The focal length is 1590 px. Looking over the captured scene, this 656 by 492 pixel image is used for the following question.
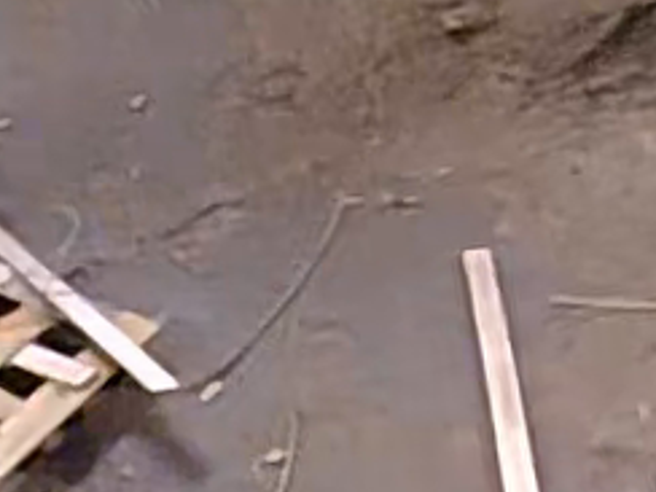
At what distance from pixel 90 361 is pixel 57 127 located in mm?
298

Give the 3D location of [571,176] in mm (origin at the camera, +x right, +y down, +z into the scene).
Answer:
(170, -49, 1141)

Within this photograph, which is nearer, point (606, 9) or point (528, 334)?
point (528, 334)

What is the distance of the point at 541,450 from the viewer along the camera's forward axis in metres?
0.93

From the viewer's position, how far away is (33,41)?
1302 millimetres

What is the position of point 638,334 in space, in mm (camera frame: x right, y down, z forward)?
(193, 56, 1017)

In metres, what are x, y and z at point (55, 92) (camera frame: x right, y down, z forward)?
(-0.214, -0.121, 1.242)

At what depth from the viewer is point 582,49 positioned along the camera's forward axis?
4.253 ft

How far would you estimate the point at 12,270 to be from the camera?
1031 mm

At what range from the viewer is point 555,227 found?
43.08 inches

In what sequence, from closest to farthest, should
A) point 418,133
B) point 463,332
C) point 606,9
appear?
point 463,332 → point 418,133 → point 606,9

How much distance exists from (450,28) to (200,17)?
206mm

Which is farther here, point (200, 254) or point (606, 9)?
point (606, 9)

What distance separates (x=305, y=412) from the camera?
942 millimetres

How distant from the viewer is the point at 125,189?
1125mm

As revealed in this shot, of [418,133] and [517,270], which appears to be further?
[418,133]

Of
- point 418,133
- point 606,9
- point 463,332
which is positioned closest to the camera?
point 463,332

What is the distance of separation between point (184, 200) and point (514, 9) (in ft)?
1.21

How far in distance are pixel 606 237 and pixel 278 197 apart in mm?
226

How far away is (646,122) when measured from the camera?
1207 millimetres

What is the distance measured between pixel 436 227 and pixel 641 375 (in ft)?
0.59

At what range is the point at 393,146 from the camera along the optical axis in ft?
3.86

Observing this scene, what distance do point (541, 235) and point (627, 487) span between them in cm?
23.3
